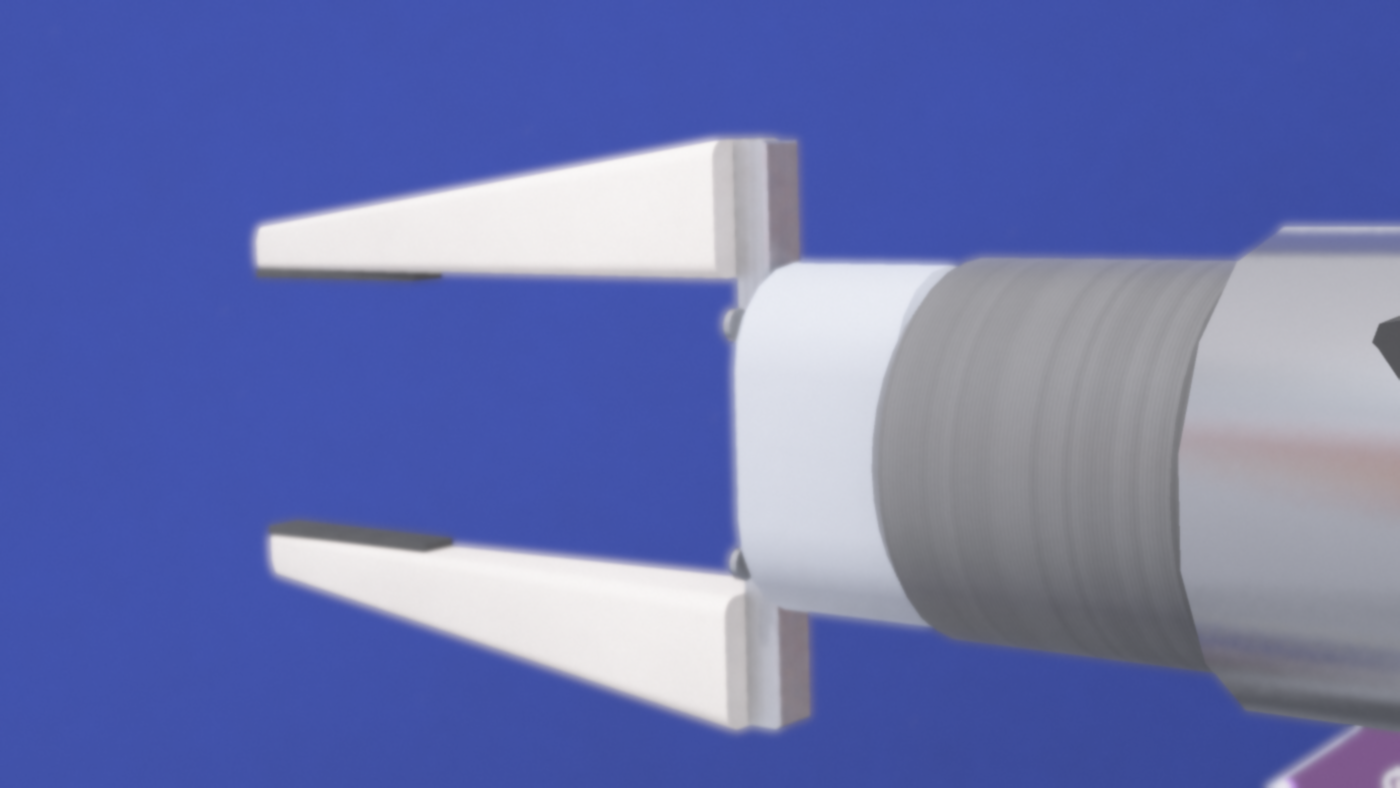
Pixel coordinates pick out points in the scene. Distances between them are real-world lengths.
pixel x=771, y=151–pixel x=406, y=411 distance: 108.7 cm
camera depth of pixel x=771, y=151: 33.3 cm
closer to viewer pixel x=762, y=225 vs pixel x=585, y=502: Pixel x=762, y=225
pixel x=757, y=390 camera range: 32.3 cm
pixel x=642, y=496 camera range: 138.9 cm
